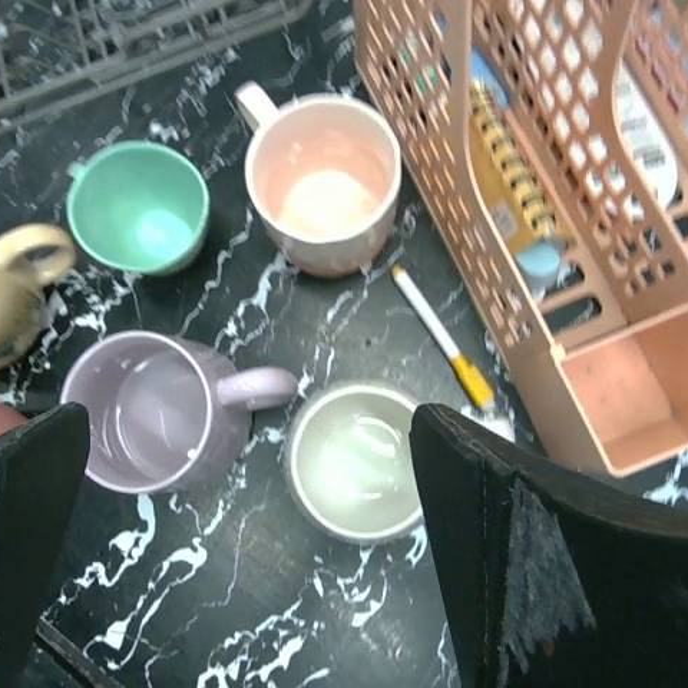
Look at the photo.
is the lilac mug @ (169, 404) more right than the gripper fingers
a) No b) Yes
a
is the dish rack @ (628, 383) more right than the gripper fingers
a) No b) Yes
b
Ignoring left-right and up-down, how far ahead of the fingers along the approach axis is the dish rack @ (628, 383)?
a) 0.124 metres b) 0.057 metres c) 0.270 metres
a
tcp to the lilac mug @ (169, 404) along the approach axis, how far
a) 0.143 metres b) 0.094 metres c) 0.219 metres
a
